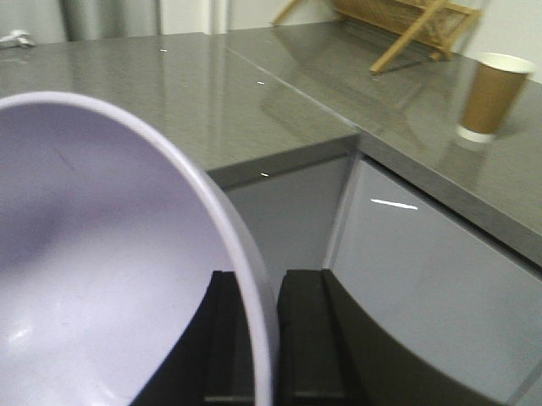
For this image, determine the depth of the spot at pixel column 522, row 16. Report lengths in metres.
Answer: 1.071 m
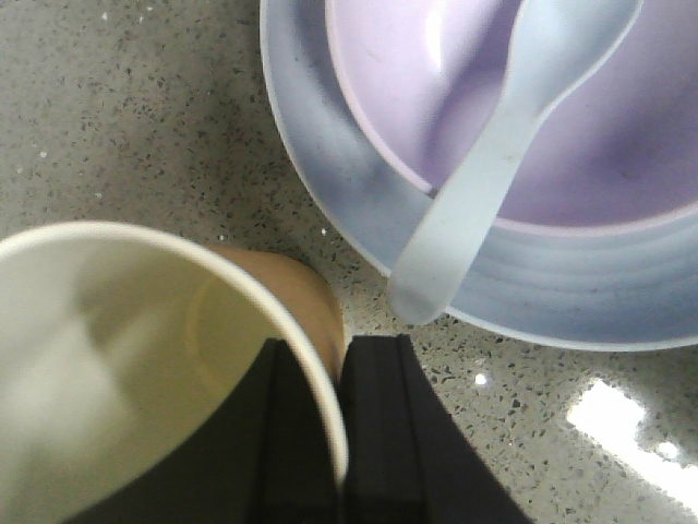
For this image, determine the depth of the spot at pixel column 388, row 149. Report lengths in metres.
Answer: 0.156 m
